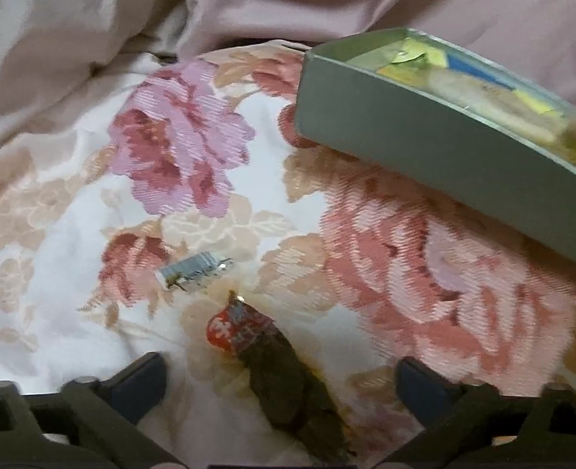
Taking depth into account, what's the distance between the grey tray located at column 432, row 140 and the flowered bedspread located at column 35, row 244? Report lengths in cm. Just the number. 19.3
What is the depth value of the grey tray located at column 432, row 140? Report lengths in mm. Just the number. 132
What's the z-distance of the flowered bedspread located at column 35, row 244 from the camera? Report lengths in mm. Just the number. 172
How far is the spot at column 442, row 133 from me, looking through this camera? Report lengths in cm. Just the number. 12.9
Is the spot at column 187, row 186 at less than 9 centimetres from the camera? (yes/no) No
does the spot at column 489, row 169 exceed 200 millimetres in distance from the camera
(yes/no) No
